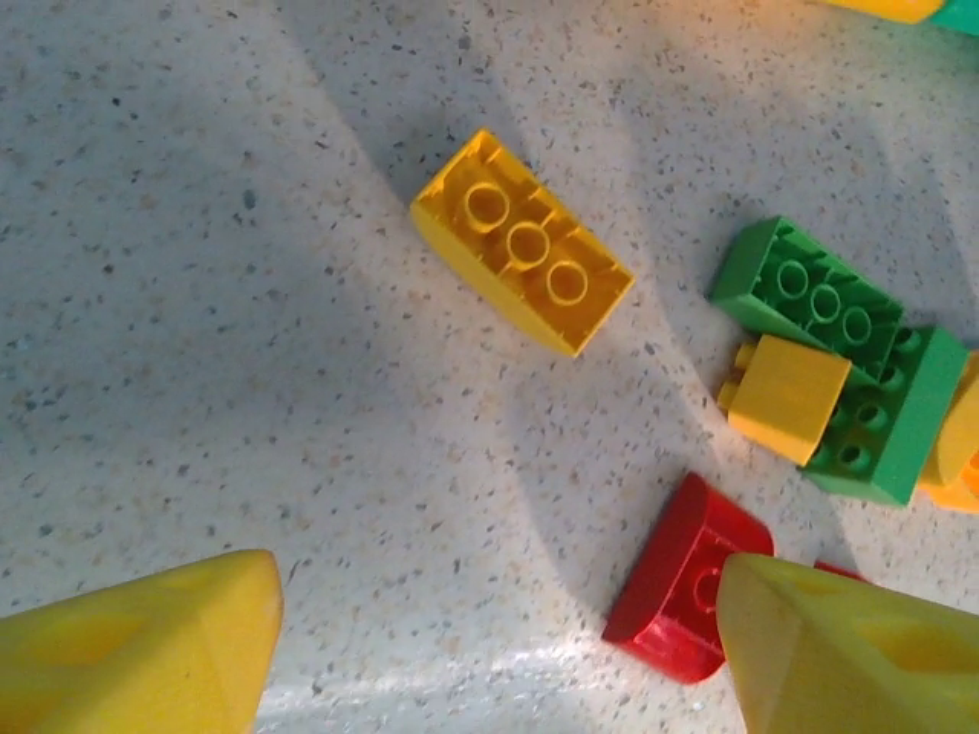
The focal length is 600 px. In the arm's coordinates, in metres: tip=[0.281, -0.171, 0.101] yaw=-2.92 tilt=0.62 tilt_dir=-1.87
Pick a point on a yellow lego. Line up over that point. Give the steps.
Yellow lego: pixel (522, 242)
Spot straight below the gripper: (395, 496)
Error right in the picture: about 0.032 m
Error up in the picture: about 0.076 m
Picture right, in the arm's axes = (cos(yaw), sin(yaw)) = (cos(-2.92), sin(-2.92)) = (-0.976, -0.220)
Picture up, in the arm's axes = (-sin(yaw), cos(yaw)) = (0.220, -0.976)
Move = error right * picture right + error up * picture up = 0.032 * (-0.976, -0.220) + 0.076 * (0.220, -0.976) = (-0.015, -0.081) m
Target = tip + move = (0.281, -0.171) + (-0.015, -0.081) = (0.266, -0.252) m
Length of the move = sqrt((-0.015)^2 + (-0.081)^2) = 0.082 m
Lined up before moving (within 0.02 m)? 0.082 >= 0.02, so no
